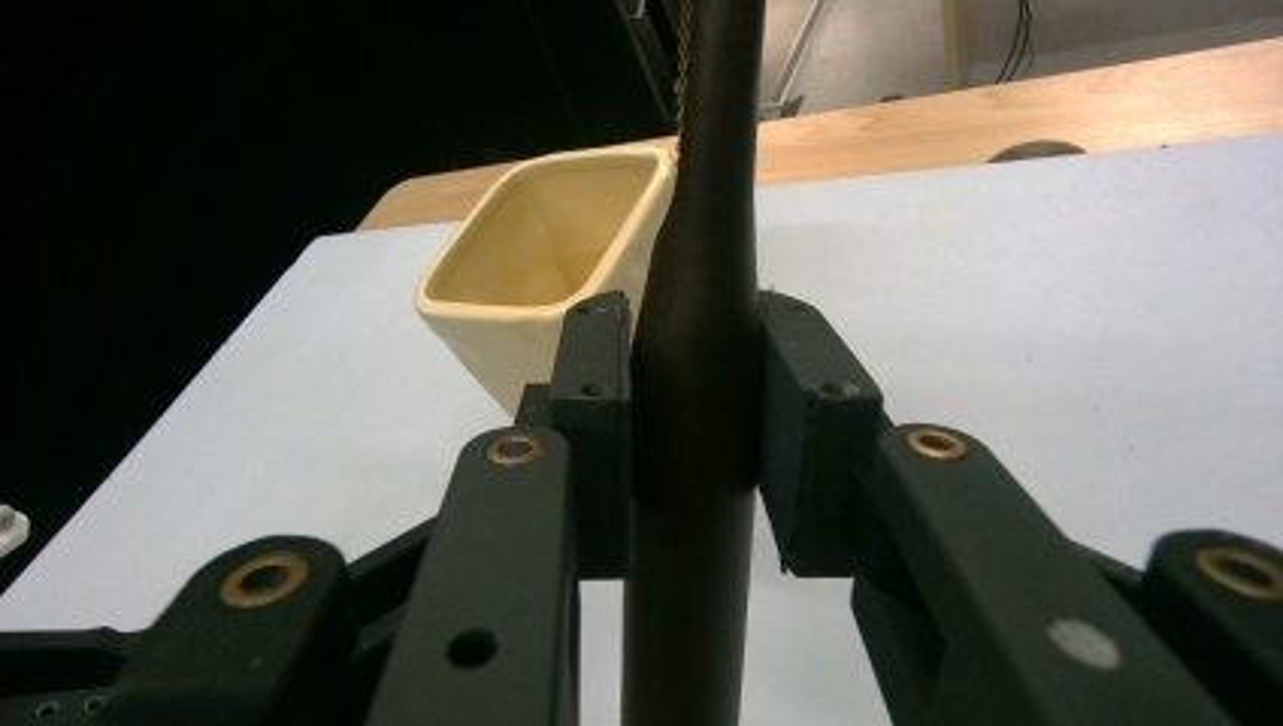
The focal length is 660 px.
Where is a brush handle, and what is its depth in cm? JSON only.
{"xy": [697, 228], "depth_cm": 9.1}
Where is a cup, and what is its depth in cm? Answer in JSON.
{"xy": [546, 285], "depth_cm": 28.2}
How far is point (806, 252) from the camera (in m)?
0.330
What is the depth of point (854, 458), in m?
0.079
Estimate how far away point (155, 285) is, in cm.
99.2
